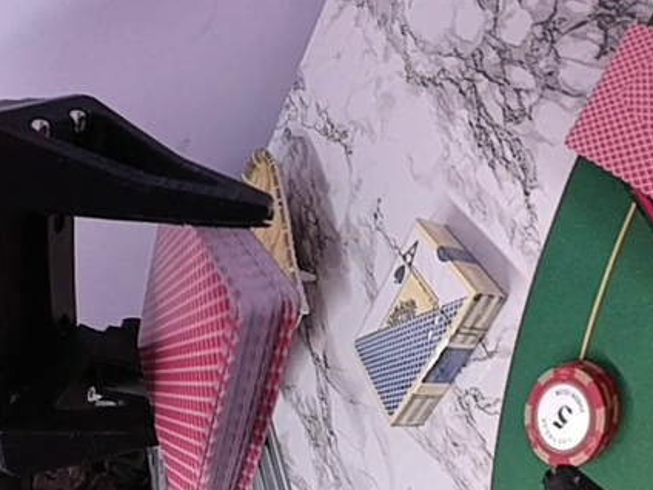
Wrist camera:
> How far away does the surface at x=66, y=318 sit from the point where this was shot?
about 0.180 metres
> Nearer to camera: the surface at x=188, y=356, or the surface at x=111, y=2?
the surface at x=188, y=356
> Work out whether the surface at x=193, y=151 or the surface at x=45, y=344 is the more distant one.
the surface at x=193, y=151
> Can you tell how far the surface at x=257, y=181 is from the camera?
about 0.483 metres
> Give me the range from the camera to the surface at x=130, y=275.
about 0.685 metres
